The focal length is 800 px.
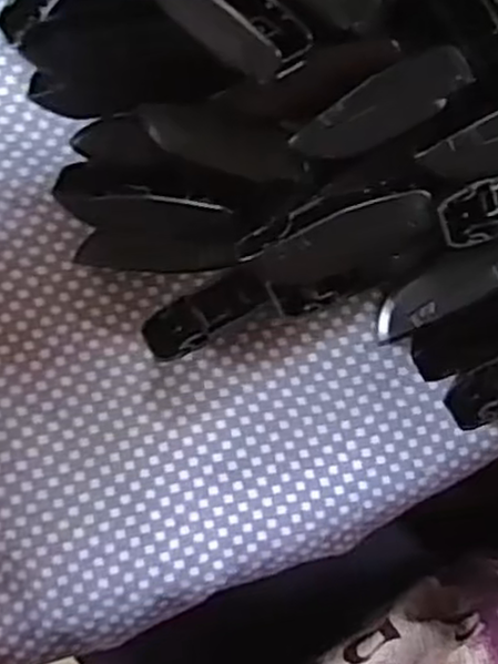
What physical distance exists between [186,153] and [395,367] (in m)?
0.097

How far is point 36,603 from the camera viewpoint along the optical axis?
0.274 meters

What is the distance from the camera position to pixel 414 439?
0.862ft

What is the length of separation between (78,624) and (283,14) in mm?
198

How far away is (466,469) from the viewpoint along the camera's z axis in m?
0.266

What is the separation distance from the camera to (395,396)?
26.3cm

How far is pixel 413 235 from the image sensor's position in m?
0.227

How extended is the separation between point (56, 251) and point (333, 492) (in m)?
0.120

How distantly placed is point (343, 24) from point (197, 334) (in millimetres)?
104

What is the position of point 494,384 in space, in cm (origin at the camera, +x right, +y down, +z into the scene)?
(7.9, 1.7, 25.1)

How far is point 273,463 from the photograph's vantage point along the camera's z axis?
0.879 feet

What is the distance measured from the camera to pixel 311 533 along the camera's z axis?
0.269 meters

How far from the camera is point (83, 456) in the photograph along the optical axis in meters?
0.271

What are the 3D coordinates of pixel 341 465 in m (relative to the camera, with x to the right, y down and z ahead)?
(0.031, 0.043, 0.265)

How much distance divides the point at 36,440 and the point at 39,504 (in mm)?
20

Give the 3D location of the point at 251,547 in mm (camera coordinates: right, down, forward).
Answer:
(2, 68, 270)

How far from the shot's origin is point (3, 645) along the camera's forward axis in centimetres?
27.7
